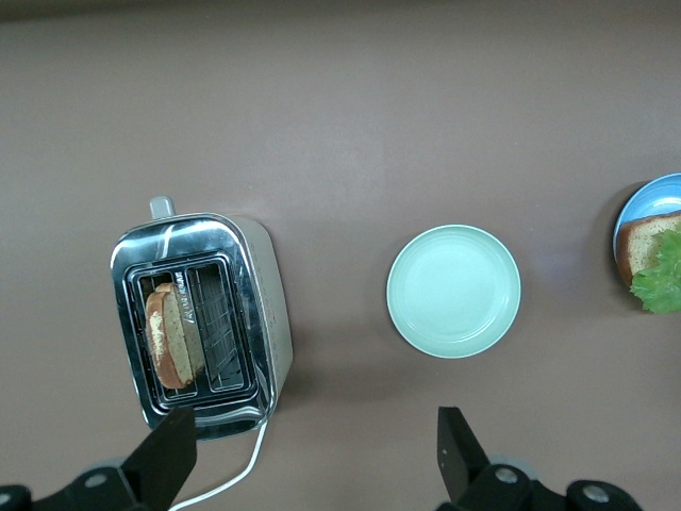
1. Please indicate whether the bread slice at <173, 340> is to the left or right of the robot's gripper in the image.
left
2. Given the fingertips' 24cm straight-line range, does the toaster at <218, 258> lie out of range?
Yes.
3. Considering only the vertical axis of the image, is the bread slice at <173, 340> down or up from the toaster at <218, 258>?
down
4. So if the arm pushes the gripper 10cm forward, do the fingertips end up past the bread slice at <173, 340> or not?
No.
